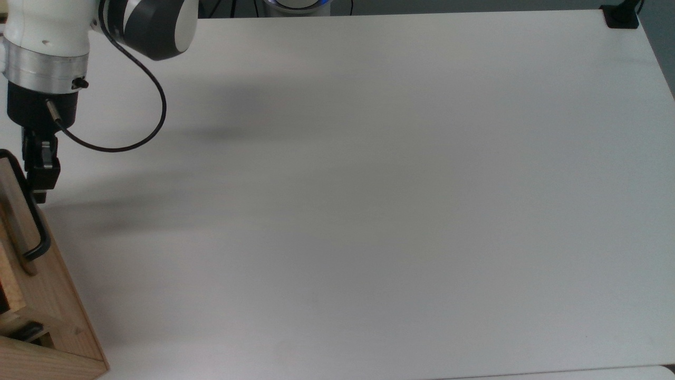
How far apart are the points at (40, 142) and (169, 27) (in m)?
0.212
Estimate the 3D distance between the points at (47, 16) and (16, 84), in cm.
10.9
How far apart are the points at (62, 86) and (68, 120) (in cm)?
5.6
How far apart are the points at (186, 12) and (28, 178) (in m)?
0.299
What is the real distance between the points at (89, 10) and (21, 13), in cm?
6.5
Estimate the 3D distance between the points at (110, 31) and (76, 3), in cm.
8.0
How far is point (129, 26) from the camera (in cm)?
57.0
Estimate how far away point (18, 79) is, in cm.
53.0
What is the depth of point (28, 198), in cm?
63.5
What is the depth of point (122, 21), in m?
0.569
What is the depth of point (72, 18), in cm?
51.4
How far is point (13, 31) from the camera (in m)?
0.509
